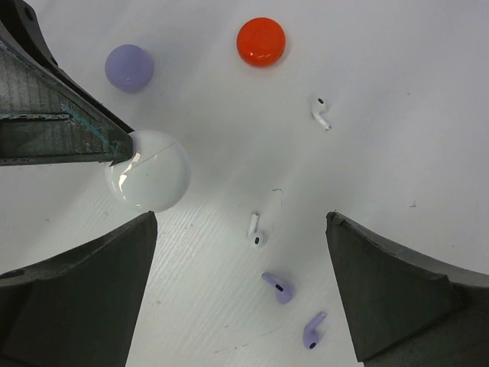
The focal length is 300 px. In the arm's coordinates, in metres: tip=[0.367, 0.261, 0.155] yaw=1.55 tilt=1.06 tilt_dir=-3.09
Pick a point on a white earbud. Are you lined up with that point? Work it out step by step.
White earbud: pixel (256, 231)
Where the gripper would land if it went straight down: (259, 226)
Offset right in the image: about -0.003 m
Offset up in the image: about -0.004 m
Image right, in the arm's axes = (cos(yaw), sin(yaw)) = (cos(1.55), sin(1.55)) = (0.021, 1.000)
Image up, in the arm's axes = (-sin(yaw), cos(yaw)) = (-1.000, 0.021)
Move = offset right * image right + offset up * image up = -0.003 * (0.021, 1.000) + (-0.004) * (-1.000, 0.021) = (0.004, -0.003) m
New position = tip + move = (0.367, 0.261) + (0.004, -0.003) = (0.371, 0.258) m
Distance to move = sqrt(0.004^2 + (-0.003)^2) = 0.005 m
Lined up (within 0.02 m)? 0.005 < 0.02, so yes
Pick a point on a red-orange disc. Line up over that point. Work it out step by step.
Red-orange disc: pixel (260, 40)
Where the gripper would land if it went straight down: (259, 226)
Offset right in the image: about 0.004 m
Offset up in the image: about 0.179 m
Image right, in the arm's axes = (cos(yaw), sin(yaw)) = (cos(1.55), sin(1.55)) = (0.021, 1.000)
Image up, in the arm's axes = (-sin(yaw), cos(yaw)) = (-1.000, 0.021)
Move = offset right * image right + offset up * image up = 0.004 * (0.021, 1.000) + 0.179 * (-1.000, 0.021) = (-0.179, 0.008) m
New position = tip + move = (0.367, 0.261) + (-0.179, 0.008) = (0.188, 0.269) m
Distance to move = sqrt((-0.179)^2 + 0.008^2) = 0.179 m
Already lined up (within 0.02 m)? 0.179 >= 0.02, so no
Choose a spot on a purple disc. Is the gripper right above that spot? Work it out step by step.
Purple disc: pixel (129, 67)
Where the gripper would land if it went straight down: (259, 226)
Offset right in the image: about -0.132 m
Offset up in the image: about 0.163 m
Image right, in the arm's axes = (cos(yaw), sin(yaw)) = (cos(1.55), sin(1.55)) = (0.021, 1.000)
Image up, in the arm's axes = (-sin(yaw), cos(yaw)) = (-1.000, 0.021)
Move = offset right * image right + offset up * image up = -0.132 * (0.021, 1.000) + 0.163 * (-1.000, 0.021) = (-0.166, -0.129) m
New position = tip + move = (0.367, 0.261) + (-0.166, -0.129) = (0.201, 0.132) m
Distance to move = sqrt((-0.166)^2 + (-0.129)^2) = 0.210 m
Lined up (within 0.02 m)? 0.210 >= 0.02, so no
